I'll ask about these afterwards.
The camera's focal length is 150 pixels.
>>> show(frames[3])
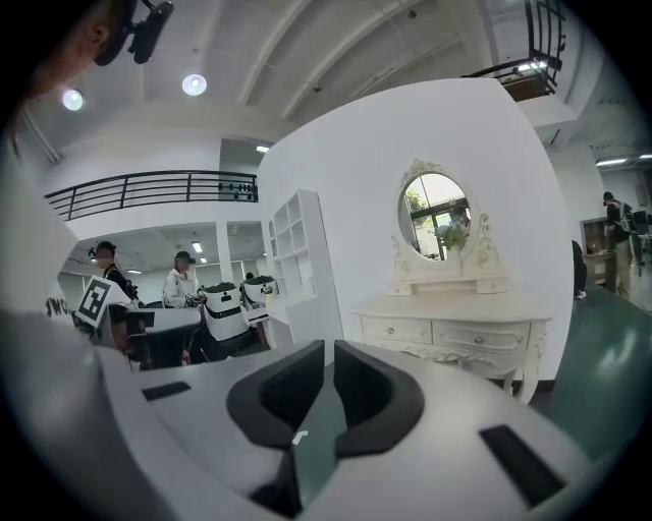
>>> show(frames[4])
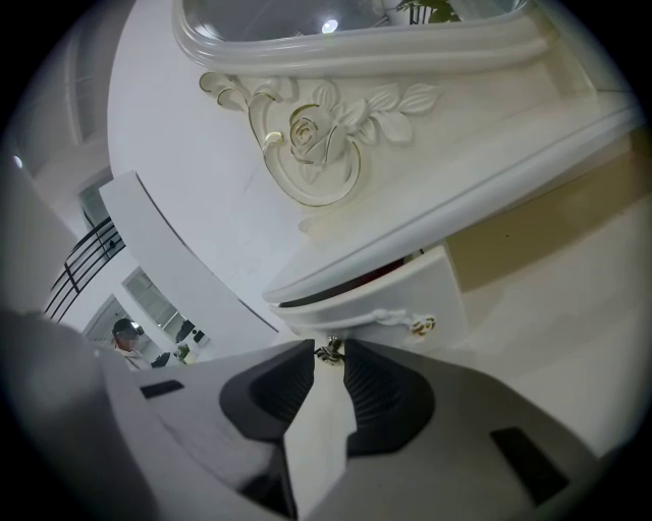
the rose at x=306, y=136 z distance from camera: 0.13 m
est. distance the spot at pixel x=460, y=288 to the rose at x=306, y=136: 0.21 m
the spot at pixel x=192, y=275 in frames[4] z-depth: 0.63 m
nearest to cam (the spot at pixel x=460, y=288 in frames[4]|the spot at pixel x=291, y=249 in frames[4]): the spot at pixel x=460, y=288 in frames[4]
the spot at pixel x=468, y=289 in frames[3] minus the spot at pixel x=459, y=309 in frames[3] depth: 0.15 m
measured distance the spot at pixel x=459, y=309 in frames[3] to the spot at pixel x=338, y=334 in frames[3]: 1.37 m
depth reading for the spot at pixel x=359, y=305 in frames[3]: 0.98 m
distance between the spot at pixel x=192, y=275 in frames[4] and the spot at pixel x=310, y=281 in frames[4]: 0.87 m
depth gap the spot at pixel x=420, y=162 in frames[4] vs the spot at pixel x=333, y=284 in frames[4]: 0.04 m
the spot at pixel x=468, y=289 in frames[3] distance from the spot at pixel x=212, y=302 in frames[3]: 3.01 m
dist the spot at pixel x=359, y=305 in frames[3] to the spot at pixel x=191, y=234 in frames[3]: 4.68 m
